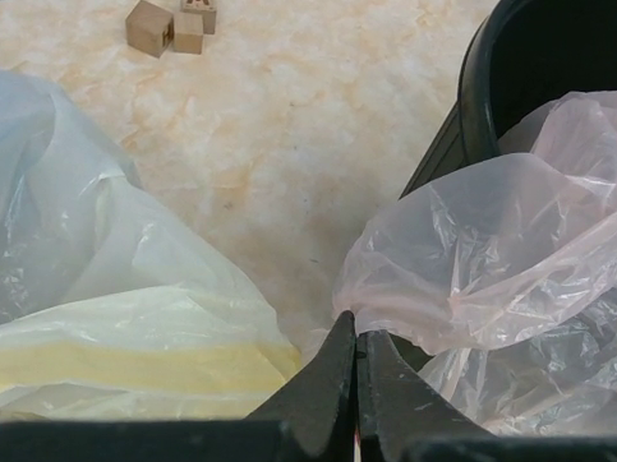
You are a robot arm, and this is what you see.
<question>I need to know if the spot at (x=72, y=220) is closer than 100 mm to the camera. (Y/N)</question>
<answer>N</answer>
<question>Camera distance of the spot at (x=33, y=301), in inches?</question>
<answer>10.3 in</answer>
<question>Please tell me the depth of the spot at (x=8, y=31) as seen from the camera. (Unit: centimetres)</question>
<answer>49.5 cm</answer>
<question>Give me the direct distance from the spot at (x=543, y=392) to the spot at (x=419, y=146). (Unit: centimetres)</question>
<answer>39.1 cm</answer>
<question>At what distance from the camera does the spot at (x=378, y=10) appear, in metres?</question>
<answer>0.610 m</answer>
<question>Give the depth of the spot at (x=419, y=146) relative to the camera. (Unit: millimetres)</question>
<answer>542 mm</answer>
